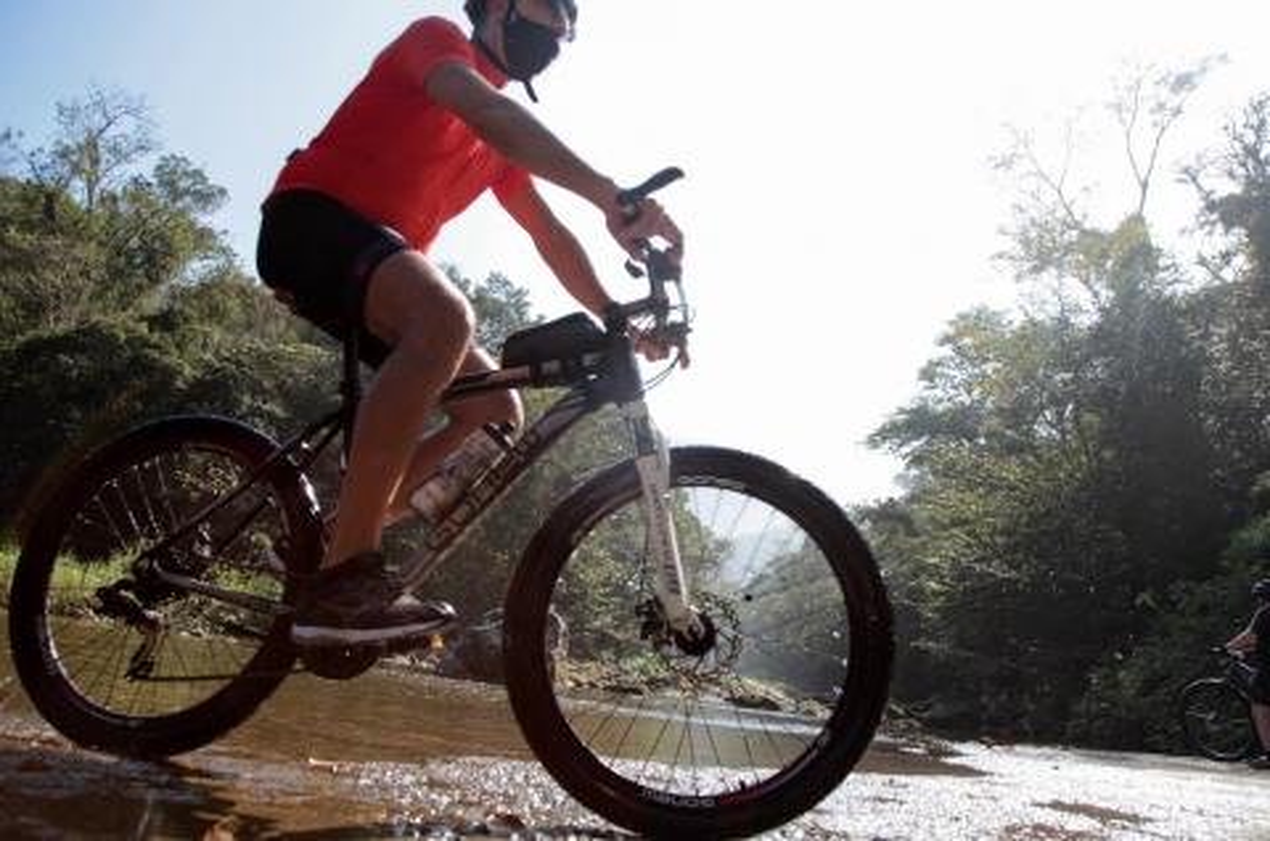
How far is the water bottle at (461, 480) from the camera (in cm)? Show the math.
Edge pixels: (418, 515), (509, 424)
Actual size: about 34.8 cm
Size in pixels = sqrt((509 - 418)^2 + (515 - 424)^2) = 129 px
Focal length: about 1040 px
Distance from the camera = focal length * actual size / size in pixels = 1040 * 34.8 / 129 = 280.6 cm
